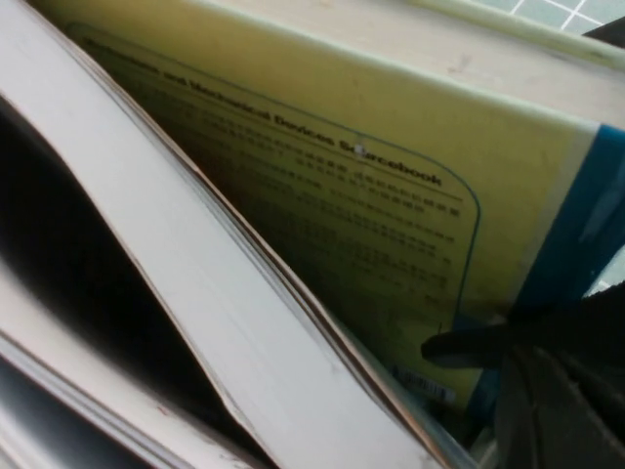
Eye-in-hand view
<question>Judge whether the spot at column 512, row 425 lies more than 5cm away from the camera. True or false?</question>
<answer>true</answer>
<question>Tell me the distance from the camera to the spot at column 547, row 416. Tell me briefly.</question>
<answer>8.6cm or so.</answer>
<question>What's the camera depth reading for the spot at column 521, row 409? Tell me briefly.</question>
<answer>The depth is 9.7cm.</answer>
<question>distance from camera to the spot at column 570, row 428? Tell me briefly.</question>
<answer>It's 8.2cm away.</answer>
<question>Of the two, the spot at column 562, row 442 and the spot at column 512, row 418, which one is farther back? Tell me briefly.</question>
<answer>The spot at column 512, row 418.</answer>
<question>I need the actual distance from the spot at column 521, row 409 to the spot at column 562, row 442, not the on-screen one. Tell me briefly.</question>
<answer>I'd say 1.9cm.</answer>
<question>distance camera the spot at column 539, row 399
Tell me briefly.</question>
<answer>Around 9.1cm.</answer>
